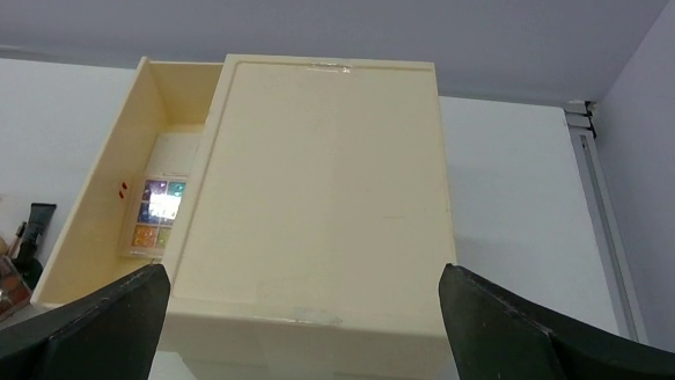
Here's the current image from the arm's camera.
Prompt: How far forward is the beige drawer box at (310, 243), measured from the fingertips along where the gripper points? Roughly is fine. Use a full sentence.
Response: The along-axis distance from the fingertips to the beige drawer box at (310, 243) works out to 0.08 meters.

